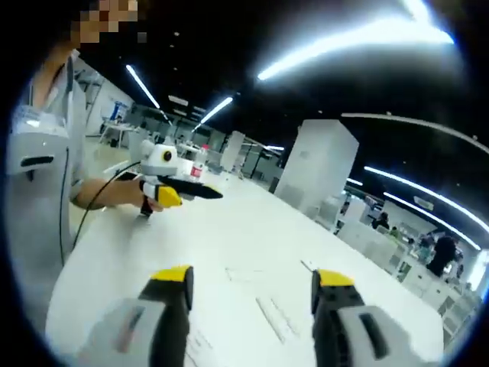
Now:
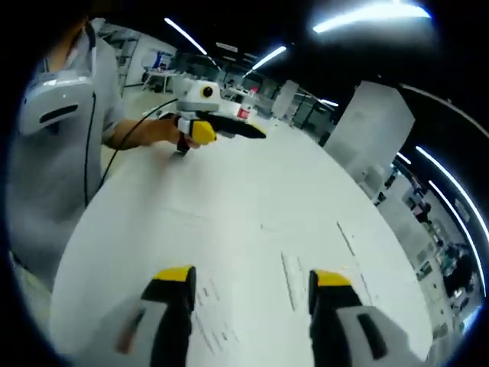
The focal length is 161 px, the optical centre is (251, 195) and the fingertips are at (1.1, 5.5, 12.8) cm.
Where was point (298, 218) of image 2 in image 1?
[263, 265]
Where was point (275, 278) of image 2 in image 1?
[256, 321]
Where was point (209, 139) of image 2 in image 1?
[174, 204]
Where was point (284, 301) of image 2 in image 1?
[269, 337]
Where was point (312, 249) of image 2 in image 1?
[283, 288]
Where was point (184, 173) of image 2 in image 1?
[150, 235]
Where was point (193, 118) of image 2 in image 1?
[158, 184]
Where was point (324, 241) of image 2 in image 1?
[292, 280]
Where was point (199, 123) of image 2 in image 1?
[164, 189]
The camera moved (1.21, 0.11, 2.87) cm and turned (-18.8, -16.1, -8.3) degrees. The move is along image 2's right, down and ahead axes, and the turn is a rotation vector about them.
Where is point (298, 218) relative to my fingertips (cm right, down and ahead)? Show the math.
Match in image 1: (263, 265)
Lens distortion: small
Without the rotation = (263, 265) rotated by (18.8, 16.1, 8.3) degrees = (301, 214)
Disparity in y = 214 − 218 = -4 px, too small to triangulate
Depth by eye ≈ 35.9 cm
Right of the camera ≈ 10.9 cm
Down from the camera ≈ 5.3 cm
Offset = (right, down, depth) − fingertips = (10.9, 5.3, 35.9) − (1.1, 5.5, 12.8) = (9.8, -0.2, 23.1) cm
Would closing now pinch that exact spot? no
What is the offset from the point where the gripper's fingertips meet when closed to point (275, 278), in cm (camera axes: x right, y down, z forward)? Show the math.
Match in image 1: (256, 321)
Lens distortion: too large to triangulate
Depth by eye ≈ 21.6 cm
Right of the camera ≈ 3.6 cm
Down from the camera ≈ 12.5 cm
Offset = (right, down, depth) − fingertips = (3.6, 12.5, 21.6) − (1.1, 5.5, 12.8) = (2.5, 7.0, 8.8) cm
Would closing now pinch that exact spot? no
